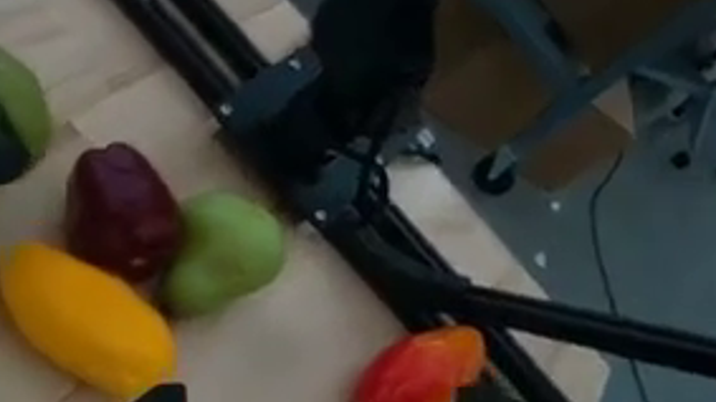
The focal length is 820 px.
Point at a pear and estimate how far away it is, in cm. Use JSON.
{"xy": [234, 249], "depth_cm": 50.9}
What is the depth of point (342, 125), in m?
0.589
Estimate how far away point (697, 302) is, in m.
2.764
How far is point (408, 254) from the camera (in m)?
0.689
